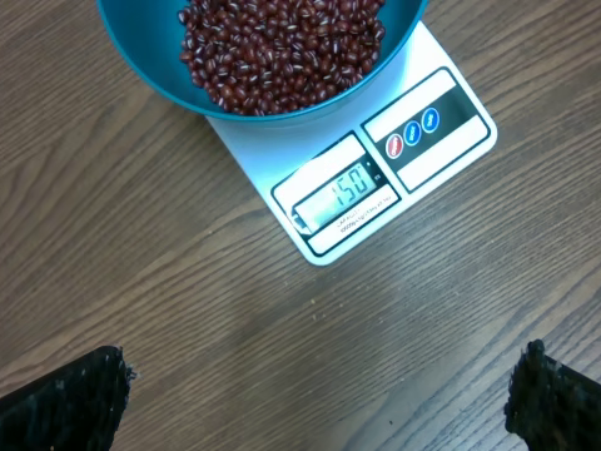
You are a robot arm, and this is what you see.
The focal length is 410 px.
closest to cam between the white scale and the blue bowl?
blue bowl
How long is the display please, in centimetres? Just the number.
5.2
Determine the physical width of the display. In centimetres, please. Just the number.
2.0
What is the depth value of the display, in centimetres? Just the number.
26.7
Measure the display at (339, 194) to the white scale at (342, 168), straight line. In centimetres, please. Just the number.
1.7
